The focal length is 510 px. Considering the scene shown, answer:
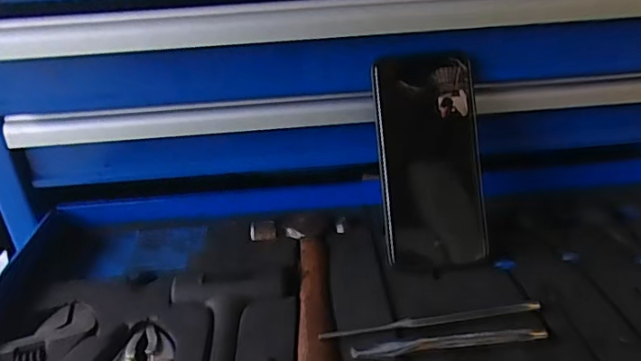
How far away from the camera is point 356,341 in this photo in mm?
333

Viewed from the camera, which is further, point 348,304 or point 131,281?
point 131,281

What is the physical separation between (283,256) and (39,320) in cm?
18.7

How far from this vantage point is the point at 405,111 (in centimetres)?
40.0

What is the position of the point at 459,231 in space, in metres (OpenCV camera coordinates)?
(0.110, 0.040, 0.400)

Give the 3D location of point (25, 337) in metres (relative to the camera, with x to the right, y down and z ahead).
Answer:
(-0.207, 0.110, 0.355)

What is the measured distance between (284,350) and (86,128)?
260mm

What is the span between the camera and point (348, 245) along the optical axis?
433 millimetres

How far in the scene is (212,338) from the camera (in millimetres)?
347

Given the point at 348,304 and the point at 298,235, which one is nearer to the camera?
the point at 348,304

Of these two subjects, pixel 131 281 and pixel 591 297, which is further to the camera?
pixel 131 281

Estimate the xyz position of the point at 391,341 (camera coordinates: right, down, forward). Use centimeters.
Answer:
(4.6, 10.5, 32.9)

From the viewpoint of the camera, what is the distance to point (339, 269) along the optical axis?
0.406 metres

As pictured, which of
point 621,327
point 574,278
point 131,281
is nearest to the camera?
point 621,327

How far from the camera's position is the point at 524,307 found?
1.123 feet

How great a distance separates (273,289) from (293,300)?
21mm

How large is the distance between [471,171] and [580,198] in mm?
152

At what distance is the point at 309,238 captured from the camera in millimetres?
443

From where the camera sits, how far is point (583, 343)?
32.1cm

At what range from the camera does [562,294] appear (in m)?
0.358

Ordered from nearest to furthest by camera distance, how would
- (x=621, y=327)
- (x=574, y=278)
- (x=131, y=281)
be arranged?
(x=621, y=327), (x=574, y=278), (x=131, y=281)

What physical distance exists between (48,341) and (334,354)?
0.658 ft

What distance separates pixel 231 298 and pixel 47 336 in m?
0.130
